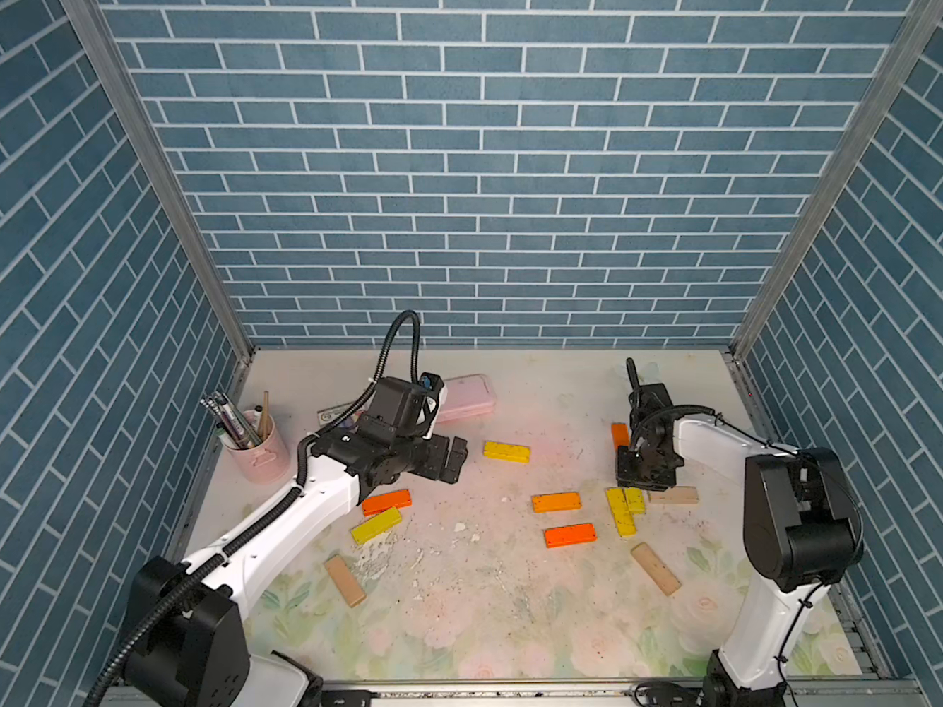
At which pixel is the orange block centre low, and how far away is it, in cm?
(573, 533), 93.5 cm
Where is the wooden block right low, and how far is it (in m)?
(665, 580), 0.884 m
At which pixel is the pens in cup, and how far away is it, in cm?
(240, 431), 94.3 cm
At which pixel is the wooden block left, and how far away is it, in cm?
(349, 587), 87.7 cm
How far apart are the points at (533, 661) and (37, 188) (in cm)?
95.7
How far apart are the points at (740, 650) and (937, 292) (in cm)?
58.0
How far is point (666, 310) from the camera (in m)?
1.191
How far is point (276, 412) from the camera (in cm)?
111.7
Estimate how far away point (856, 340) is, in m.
0.902
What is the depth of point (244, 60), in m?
0.801
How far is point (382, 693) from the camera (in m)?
0.783
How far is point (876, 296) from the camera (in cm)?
86.0
